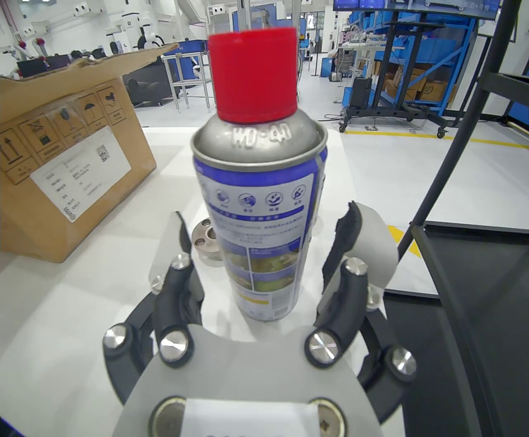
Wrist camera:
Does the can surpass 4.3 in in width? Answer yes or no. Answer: No.
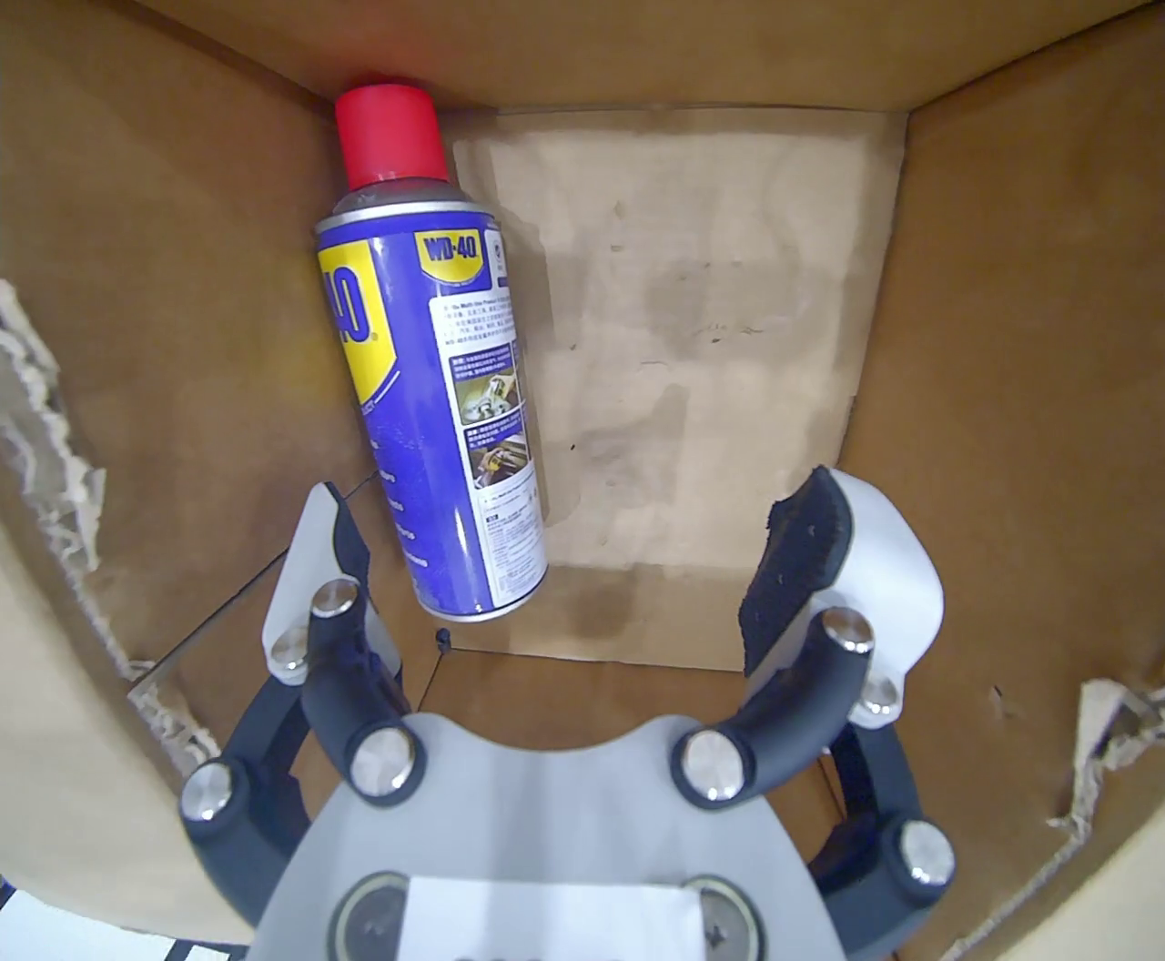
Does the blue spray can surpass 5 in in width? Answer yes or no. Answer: No.
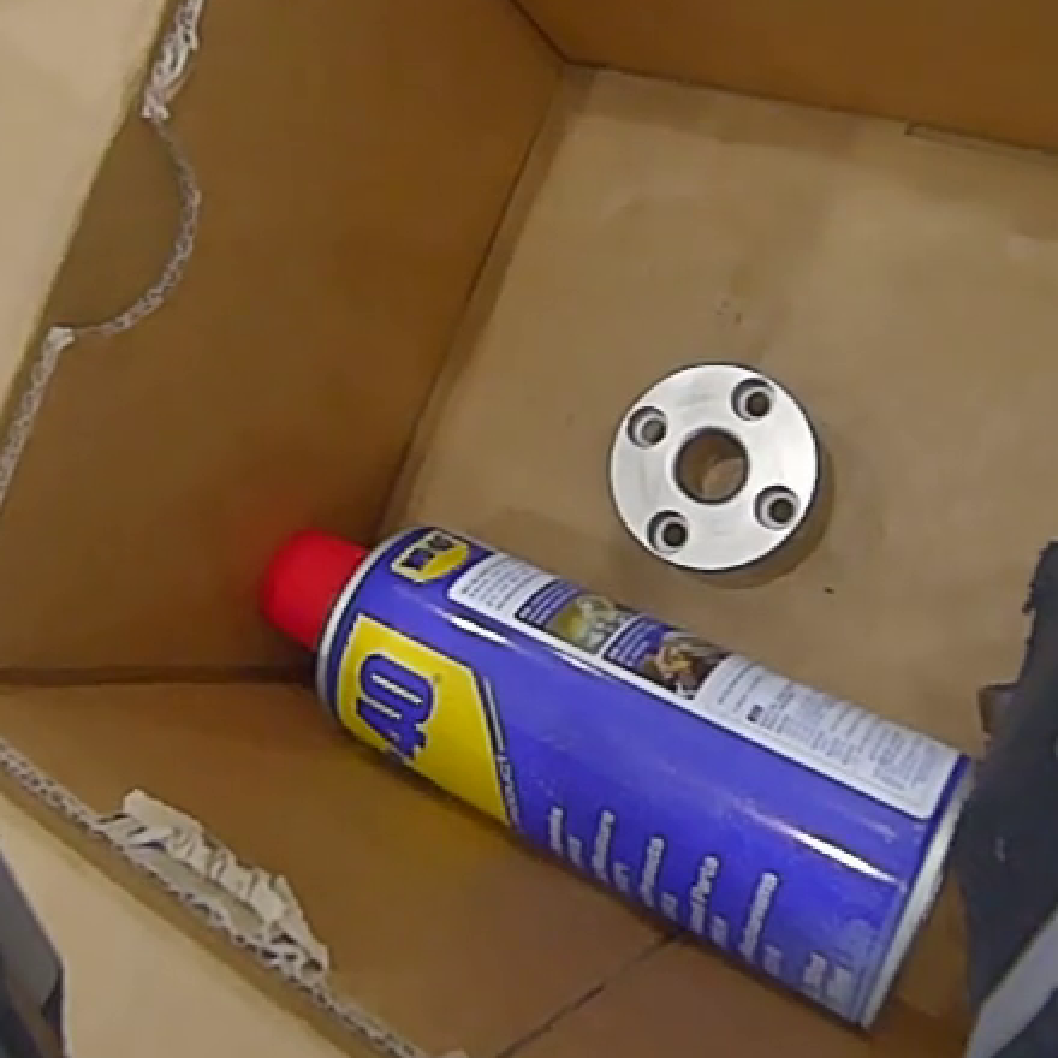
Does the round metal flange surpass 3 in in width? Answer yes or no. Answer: No.
